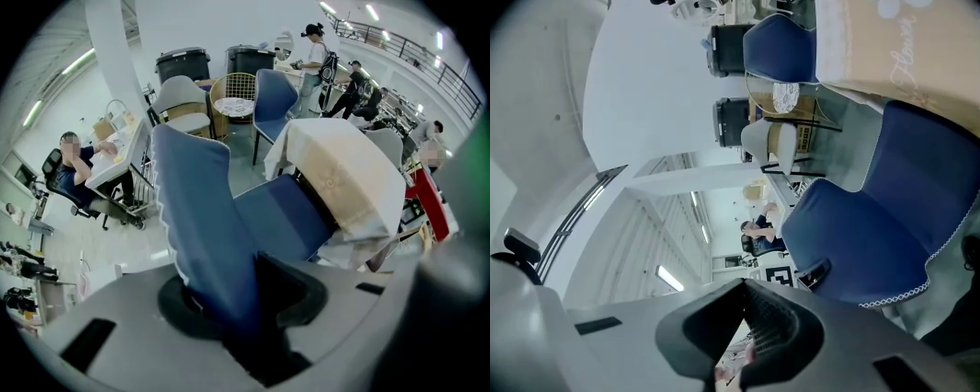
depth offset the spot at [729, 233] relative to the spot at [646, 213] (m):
3.16
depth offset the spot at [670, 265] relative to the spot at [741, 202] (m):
-2.81
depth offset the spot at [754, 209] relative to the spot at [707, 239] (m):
0.94
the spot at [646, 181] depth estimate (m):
1.68
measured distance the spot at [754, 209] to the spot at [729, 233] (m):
1.53
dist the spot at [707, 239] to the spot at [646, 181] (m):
3.98
